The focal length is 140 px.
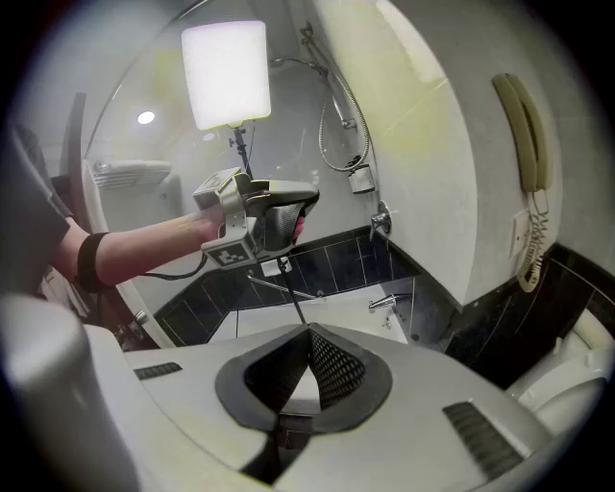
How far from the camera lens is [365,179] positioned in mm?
554

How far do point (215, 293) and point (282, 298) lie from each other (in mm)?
704

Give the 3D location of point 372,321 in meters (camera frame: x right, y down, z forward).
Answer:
(0.396, 0.467, 0.820)

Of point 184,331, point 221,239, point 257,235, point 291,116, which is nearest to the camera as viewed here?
point 221,239

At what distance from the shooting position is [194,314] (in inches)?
39.14

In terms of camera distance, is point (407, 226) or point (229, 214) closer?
point (229, 214)

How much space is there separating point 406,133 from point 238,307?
167.0 cm

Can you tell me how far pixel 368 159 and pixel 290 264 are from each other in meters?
0.824

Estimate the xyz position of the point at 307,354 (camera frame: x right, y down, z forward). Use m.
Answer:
(-0.001, 0.081, 0.097)

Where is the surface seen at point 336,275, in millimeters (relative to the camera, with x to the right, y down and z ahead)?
(203, 208, 1065)

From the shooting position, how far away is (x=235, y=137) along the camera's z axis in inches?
17.64

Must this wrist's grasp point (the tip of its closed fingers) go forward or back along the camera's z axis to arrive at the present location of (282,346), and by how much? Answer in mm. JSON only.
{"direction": "back", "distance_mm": 33}

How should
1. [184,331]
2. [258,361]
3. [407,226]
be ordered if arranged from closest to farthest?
[258,361]
[407,226]
[184,331]

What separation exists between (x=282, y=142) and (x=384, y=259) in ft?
2.812

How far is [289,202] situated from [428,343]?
625 millimetres

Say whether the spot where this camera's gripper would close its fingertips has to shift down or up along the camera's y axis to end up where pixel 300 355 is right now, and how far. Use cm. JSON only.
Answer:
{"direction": "down", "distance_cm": 2.3}

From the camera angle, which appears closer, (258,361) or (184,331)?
(258,361)

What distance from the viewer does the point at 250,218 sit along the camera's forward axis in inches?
7.19

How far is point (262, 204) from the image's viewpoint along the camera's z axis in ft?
0.659

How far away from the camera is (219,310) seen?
1242 millimetres

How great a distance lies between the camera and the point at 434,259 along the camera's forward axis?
0.294 m

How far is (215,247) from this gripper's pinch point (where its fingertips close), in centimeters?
13.9

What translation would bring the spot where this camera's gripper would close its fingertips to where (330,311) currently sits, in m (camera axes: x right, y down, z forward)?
(0.154, 0.410, 0.884)

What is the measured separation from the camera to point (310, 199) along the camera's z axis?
0.715 ft

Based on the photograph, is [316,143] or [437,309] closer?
[437,309]

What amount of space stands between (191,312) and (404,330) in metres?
1.553

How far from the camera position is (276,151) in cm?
72.3
